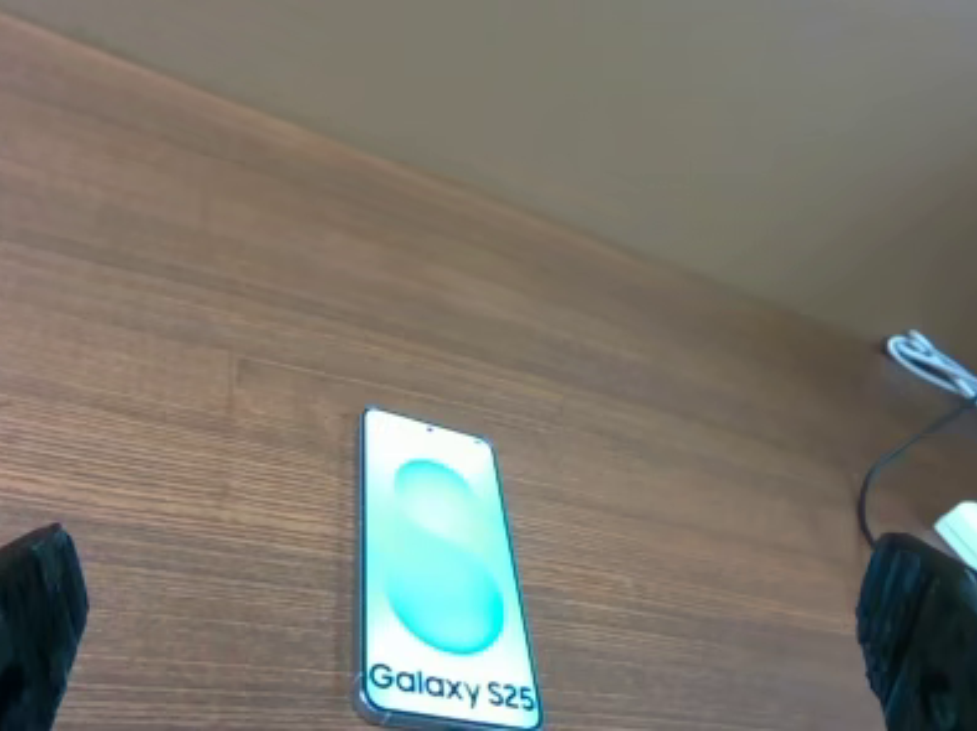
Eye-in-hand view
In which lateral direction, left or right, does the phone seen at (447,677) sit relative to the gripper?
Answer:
left
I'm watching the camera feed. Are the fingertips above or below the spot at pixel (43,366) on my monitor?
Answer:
below
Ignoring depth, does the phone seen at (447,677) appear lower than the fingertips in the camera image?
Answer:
yes
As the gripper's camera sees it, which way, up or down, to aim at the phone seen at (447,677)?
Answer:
down
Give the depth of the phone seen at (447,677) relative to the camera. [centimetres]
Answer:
28.2 centimeters
